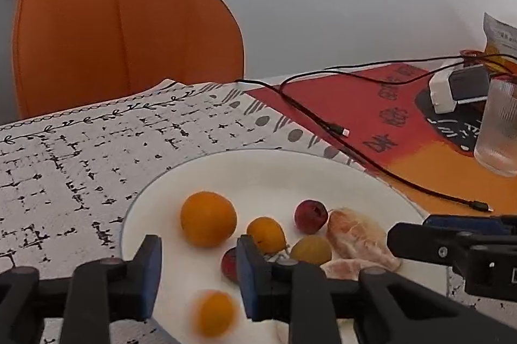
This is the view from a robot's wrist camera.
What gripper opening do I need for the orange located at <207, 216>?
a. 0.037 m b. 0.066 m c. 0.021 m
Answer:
a. 0.037 m
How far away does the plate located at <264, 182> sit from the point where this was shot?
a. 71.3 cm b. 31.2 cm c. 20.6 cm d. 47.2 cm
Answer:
b. 31.2 cm
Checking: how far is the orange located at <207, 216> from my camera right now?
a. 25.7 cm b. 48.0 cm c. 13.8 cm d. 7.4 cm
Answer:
a. 25.7 cm
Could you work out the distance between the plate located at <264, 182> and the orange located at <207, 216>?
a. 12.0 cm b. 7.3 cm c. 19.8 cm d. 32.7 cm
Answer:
b. 7.3 cm
